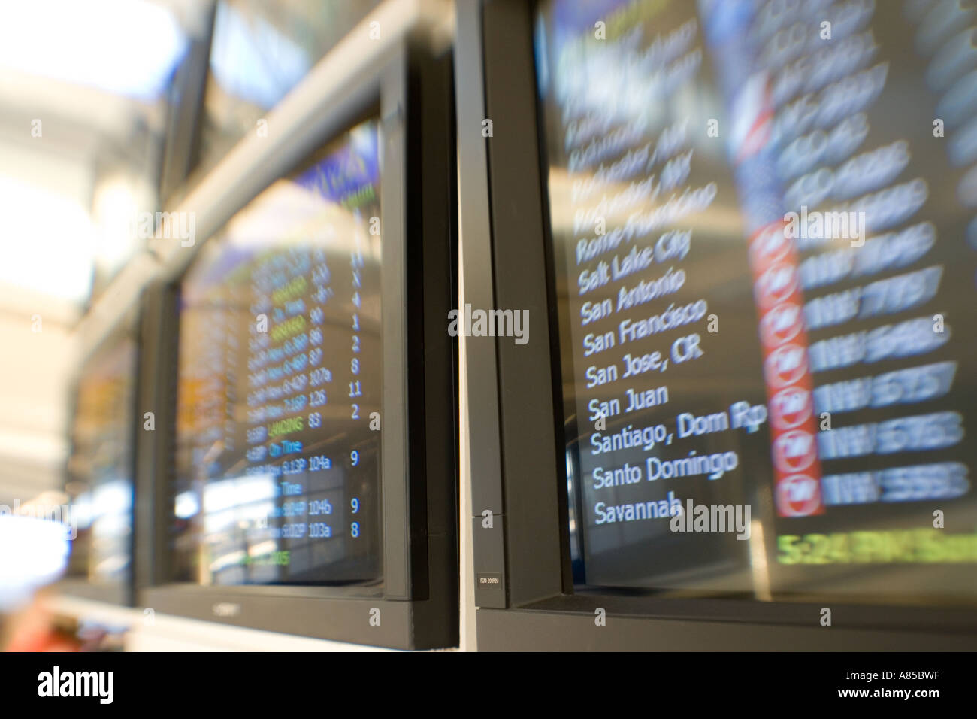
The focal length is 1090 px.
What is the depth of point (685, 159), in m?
0.909
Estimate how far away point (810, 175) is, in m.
0.831
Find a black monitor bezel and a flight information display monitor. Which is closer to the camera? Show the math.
Black monitor bezel: pixel (403, 379), depth ≈ 105.8 cm
Flight information display monitor: pixel (284, 384), depth ≈ 128.3 cm
Depths: 105.8 < 128.3
Closer: black monitor bezel
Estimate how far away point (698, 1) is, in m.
0.916
